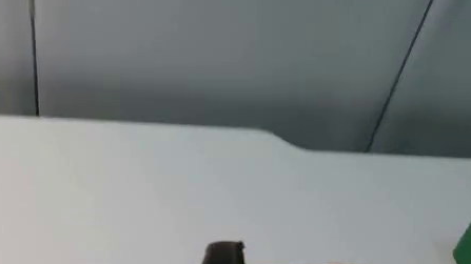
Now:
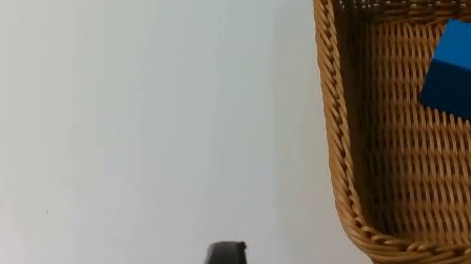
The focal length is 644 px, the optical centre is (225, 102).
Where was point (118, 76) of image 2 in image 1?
out of view
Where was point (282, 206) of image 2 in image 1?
out of view
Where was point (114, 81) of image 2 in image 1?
out of view
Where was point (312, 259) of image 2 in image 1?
out of view
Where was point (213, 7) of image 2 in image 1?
out of view
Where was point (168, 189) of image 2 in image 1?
out of view
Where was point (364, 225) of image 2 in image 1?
out of view
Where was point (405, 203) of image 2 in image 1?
out of view
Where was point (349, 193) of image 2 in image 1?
out of view
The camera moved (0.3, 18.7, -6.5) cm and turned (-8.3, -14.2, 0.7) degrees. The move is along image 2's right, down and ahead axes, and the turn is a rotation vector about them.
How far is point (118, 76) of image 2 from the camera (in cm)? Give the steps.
Same point in image 1: out of view, so can't triangulate
Depth: about 55.3 cm
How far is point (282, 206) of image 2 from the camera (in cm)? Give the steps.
Same point in image 1: out of view, so can't triangulate
Depth: about 46.4 cm
